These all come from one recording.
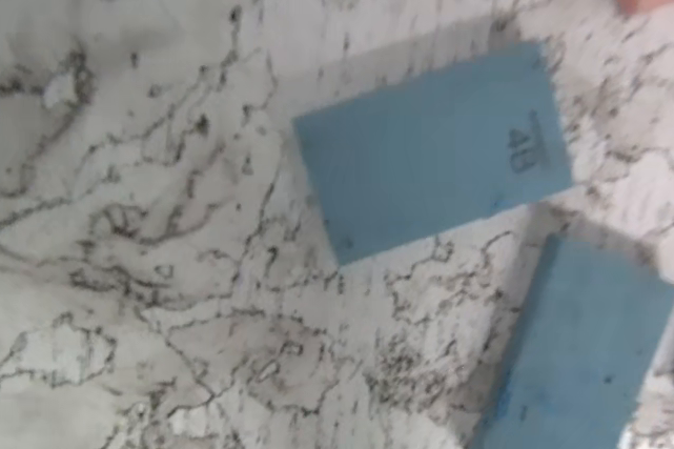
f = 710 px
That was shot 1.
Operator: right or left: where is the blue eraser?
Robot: right
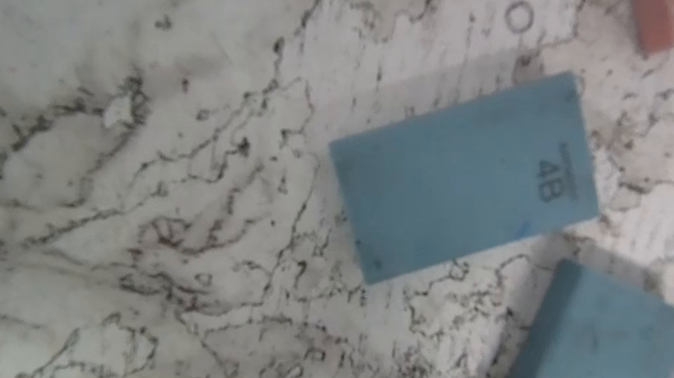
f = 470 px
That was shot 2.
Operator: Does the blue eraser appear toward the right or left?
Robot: right
